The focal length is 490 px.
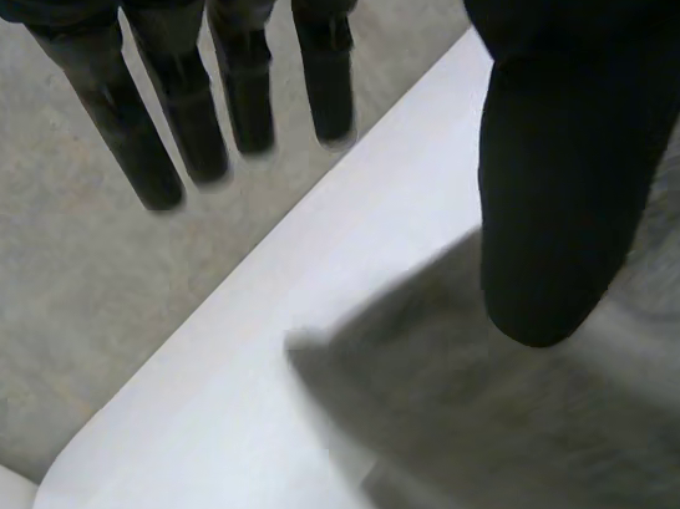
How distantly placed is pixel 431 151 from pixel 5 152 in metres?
0.389

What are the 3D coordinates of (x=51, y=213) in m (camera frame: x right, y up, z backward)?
(-0.282, 0.040, -0.471)

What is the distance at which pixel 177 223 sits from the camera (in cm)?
51.6

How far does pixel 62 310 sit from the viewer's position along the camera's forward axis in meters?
0.491

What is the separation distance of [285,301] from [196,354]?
0.114 meters

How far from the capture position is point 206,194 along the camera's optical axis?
1.712ft

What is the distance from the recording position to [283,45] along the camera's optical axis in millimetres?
522

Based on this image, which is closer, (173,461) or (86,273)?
(173,461)

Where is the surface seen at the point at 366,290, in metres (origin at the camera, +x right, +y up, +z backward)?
(0.018, -0.025, -0.330)

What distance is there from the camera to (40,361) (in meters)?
0.493

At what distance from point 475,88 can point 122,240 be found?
1.237ft

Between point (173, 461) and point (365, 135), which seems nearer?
point (173, 461)

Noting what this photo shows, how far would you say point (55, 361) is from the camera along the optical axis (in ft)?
1.633

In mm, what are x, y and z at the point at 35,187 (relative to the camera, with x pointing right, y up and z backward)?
(-292, 64, -461)

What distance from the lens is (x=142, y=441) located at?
1.281 feet

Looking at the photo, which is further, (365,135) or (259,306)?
(365,135)

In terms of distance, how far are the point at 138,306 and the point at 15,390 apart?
14.9cm

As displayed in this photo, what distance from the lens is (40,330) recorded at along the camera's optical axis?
48.7 cm

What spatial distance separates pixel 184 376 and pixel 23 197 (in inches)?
9.23

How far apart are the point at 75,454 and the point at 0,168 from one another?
28.8cm

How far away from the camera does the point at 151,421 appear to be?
40.7cm
